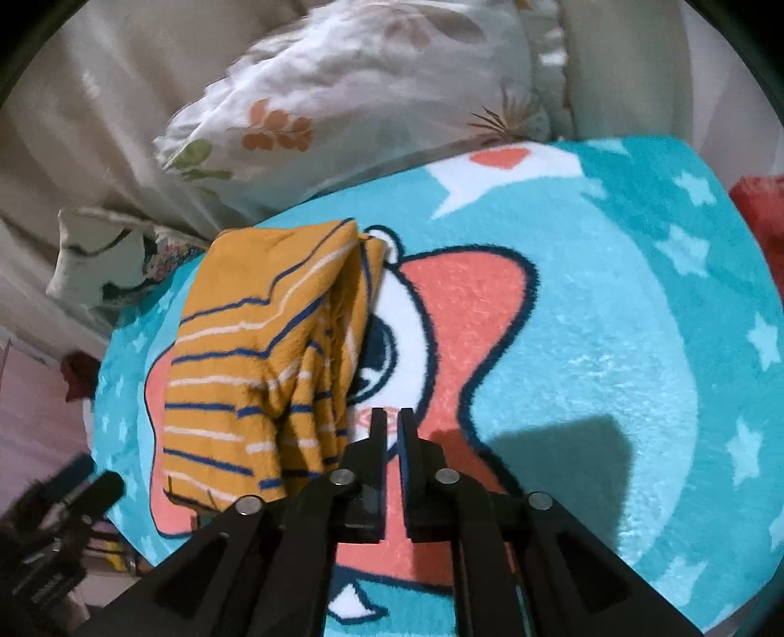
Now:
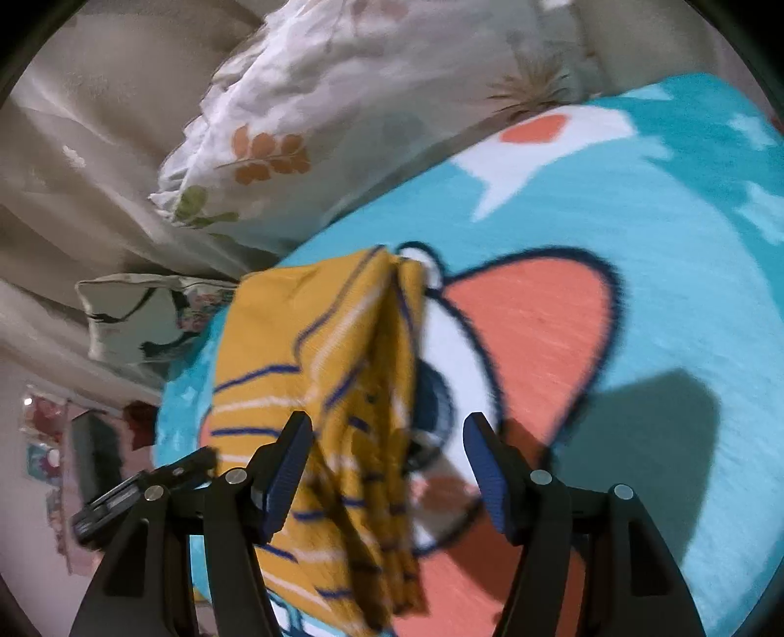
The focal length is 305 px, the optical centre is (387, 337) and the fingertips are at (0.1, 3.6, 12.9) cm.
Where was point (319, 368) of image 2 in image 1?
[287, 300]
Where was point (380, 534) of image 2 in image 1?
[324, 445]
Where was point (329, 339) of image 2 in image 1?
[299, 280]
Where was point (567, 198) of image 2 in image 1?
[511, 212]
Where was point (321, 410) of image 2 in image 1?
[284, 331]
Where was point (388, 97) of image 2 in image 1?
[391, 106]
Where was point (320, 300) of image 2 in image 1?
[295, 254]
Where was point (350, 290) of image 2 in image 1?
[322, 247]
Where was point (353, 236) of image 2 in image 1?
[328, 212]
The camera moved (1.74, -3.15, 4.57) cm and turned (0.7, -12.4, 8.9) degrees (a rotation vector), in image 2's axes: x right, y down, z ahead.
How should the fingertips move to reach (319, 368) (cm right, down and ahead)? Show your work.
Same point in image 1: (287, 300)
Lens distortion: small
Without the rotation = (287, 300) rotated by (-0.7, 12.4, -8.9) degrees = (352, 316)
Shift in y = 316 - 368 = -52 px
Pixels from centre = 316 - 337 = -21 px
Depth = (focal length × move down - pixels from centre × move ahead) / shift = (305 × (-3.15) - (-21) × 4.57) / (-52) = (-960.75 - (-95.97)) / (-52) = -864.78 / (-52) = 16.6 cm
Right of the camera = (x - centre x) × depth / focal length = (319 - 387) × 16.6 / 305 = -3.7 cm
Down from the camera = (y - centre y) × depth / focal length = (368 - 337) × 16.6 / 305 = 1.7 cm
From the fingertips = (right, down, depth) - fingertips = (-3.7, 1.7, 16.6) - (0.1, 3.6, 12.9) = (-3.8, -1.9, 3.7) cm
Would the fingertips close on that exact spot? no
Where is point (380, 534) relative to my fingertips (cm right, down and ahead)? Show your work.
Same point in image 1: (324, 445)
Lens distortion: too large to triangulate
Depth by eye ≈ 14.2 cm
Right of the camera ≈ -0.4 cm
Down from the camera ≈ 10.8 cm
From the fingertips = (right, down, depth) - fingertips = (-0.4, 10.8, 14.2) - (0.1, 3.6, 12.9) = (-0.5, 7.2, 1.3) cm
Would the fingertips close on that exact spot? no
